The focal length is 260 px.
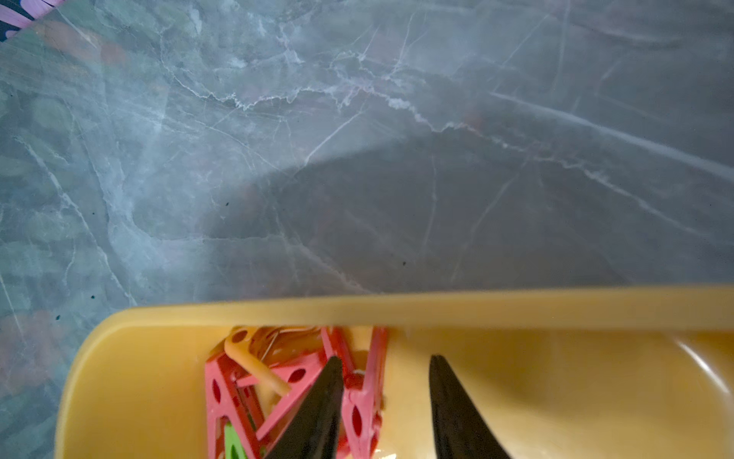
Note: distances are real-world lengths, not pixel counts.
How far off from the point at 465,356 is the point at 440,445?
3.5cm

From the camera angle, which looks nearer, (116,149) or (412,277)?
(412,277)

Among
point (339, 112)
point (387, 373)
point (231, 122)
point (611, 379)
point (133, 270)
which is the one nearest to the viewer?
point (611, 379)

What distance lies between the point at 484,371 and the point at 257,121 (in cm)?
17.4

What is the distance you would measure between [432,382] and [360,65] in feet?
0.46

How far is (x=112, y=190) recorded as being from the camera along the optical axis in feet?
0.67

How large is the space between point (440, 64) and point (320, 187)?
8.3cm

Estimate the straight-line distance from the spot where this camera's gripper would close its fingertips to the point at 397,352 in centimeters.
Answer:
2.5

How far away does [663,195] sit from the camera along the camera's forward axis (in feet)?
0.31

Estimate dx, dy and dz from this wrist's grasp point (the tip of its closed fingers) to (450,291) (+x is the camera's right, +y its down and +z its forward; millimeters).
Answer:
(32, -23, 19)

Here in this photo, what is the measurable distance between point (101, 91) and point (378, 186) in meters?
0.27

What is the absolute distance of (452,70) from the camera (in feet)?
0.40

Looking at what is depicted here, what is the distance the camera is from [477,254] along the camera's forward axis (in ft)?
0.37

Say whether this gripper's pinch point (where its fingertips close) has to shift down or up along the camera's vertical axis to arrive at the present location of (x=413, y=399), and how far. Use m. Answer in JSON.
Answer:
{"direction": "down", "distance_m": 0.023}

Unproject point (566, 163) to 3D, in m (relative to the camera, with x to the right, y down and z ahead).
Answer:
(0.076, -0.023, 0.104)

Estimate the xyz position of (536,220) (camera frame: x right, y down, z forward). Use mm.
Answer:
(65, -1, 106)

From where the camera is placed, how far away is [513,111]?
111 mm

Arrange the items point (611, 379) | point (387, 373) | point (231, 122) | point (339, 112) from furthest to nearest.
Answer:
1. point (231, 122)
2. point (339, 112)
3. point (387, 373)
4. point (611, 379)

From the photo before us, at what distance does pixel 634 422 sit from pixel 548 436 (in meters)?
0.03

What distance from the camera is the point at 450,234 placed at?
0.12 meters

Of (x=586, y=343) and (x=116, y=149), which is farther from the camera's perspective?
(x=116, y=149)

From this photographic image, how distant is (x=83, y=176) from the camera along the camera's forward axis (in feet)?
0.72

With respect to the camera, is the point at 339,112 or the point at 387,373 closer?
the point at 387,373

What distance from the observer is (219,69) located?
17.3 centimetres

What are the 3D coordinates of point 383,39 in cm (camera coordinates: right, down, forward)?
(0.3, -8.9, 13.4)

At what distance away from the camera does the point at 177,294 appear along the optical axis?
17.3 centimetres

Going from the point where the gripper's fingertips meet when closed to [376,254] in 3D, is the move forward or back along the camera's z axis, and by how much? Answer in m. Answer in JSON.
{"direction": "forward", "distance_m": 0.032}
